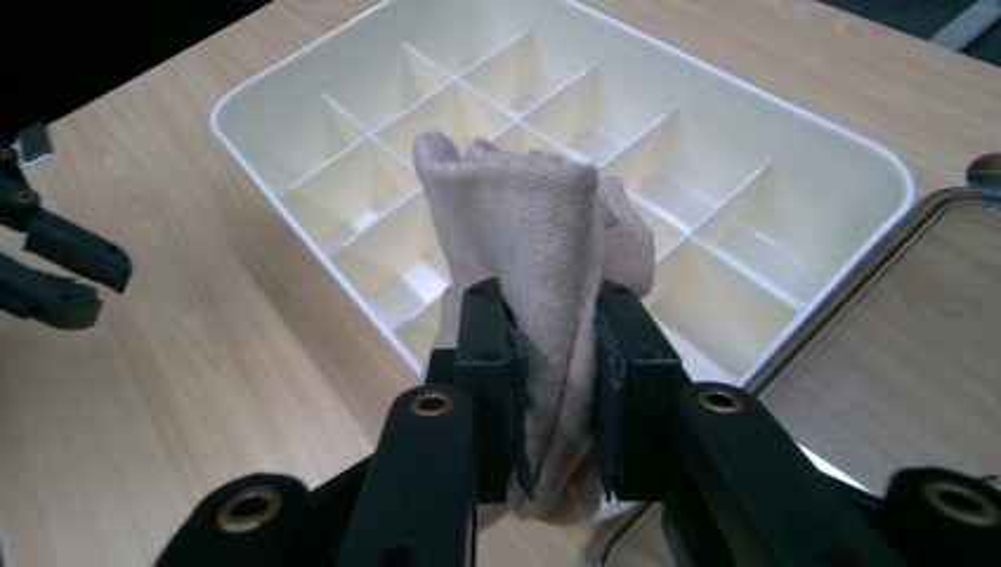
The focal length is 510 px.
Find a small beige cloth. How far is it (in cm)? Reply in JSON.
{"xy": [539, 227], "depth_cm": 8.7}
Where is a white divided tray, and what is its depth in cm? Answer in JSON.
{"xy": [770, 194], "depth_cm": 26.4}
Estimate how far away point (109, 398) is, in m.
0.28
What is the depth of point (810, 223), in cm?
25.5
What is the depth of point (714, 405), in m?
0.07
